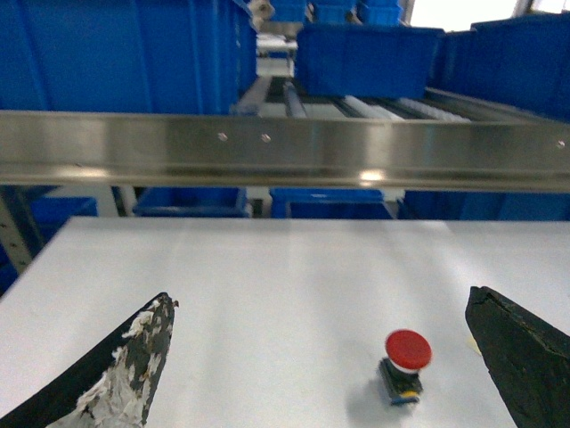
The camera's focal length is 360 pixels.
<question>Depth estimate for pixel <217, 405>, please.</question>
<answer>about 330 mm</answer>
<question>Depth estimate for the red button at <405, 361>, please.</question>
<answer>about 291 mm</answer>
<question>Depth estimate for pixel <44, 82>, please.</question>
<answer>about 447 mm</answer>
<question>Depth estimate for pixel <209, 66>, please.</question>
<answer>about 444 mm</answer>
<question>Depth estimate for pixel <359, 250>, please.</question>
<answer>about 526 mm</answer>
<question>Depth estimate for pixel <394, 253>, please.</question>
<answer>about 523 mm</answer>
